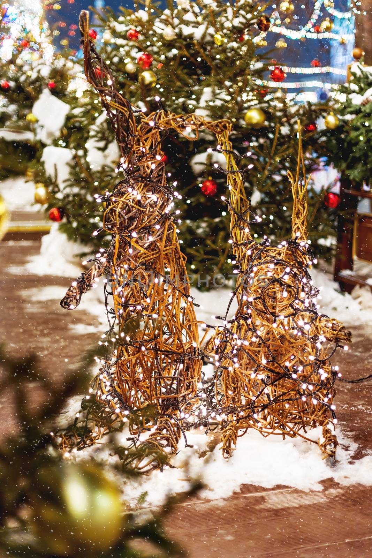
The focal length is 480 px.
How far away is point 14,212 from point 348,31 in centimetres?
844

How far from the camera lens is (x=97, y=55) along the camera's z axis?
62.7 inches

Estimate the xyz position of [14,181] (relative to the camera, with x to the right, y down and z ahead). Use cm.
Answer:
(-43, -25, 121)

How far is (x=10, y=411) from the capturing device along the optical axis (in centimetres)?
246

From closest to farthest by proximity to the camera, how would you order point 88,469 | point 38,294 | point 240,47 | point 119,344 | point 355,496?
point 88,469
point 119,344
point 355,496
point 240,47
point 38,294

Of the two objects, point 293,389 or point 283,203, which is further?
point 283,203

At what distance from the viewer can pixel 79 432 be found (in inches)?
80.1

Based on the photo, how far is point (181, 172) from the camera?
4059 mm

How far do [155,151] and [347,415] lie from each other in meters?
1.65

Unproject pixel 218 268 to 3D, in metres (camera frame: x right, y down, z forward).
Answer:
(0.27, -0.09, 3.96)

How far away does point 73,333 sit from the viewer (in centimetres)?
369

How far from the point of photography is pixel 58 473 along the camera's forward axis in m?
0.60

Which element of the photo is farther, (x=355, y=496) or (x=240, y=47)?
(x=240, y=47)

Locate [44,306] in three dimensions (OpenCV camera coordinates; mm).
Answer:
(-1256, 240, 4258)

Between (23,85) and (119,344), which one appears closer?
(119,344)

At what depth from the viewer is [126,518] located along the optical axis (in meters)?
0.81

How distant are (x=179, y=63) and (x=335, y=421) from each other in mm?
3307

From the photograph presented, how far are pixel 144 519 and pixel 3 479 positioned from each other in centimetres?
83

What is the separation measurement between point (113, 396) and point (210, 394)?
0.46 metres

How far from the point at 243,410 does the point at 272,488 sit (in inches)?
12.3

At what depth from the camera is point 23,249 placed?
6.09 m

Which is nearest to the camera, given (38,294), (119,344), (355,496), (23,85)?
(119,344)

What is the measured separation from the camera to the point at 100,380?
6.72 ft
